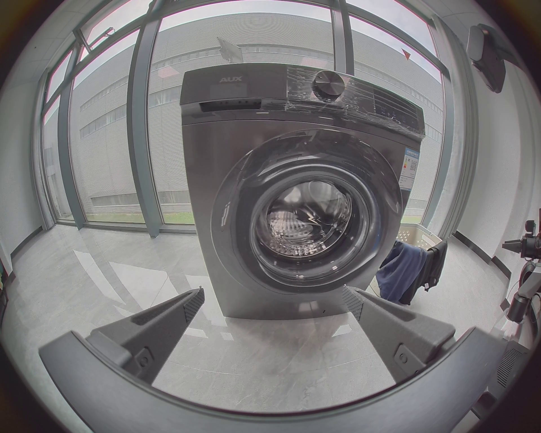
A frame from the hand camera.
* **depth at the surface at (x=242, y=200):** 0.29 meters.
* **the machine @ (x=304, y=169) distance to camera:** 0.27 meters.
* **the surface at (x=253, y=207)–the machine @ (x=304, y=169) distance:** 0.13 meters.
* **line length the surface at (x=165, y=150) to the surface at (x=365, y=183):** 1.26 meters.
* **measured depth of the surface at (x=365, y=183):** 0.28 meters.
